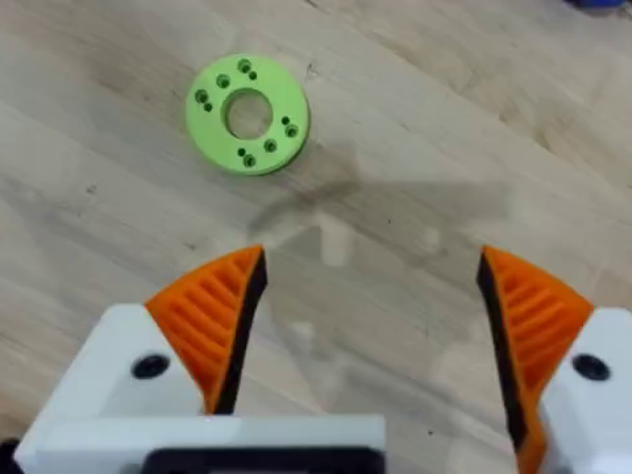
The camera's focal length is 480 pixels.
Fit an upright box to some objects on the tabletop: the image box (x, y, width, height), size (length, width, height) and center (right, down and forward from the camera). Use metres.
1. green ring disc: [186, 54, 123, 121], [0.085, 0.083, 0.020], [-0.049, -0.090, 0.364] m

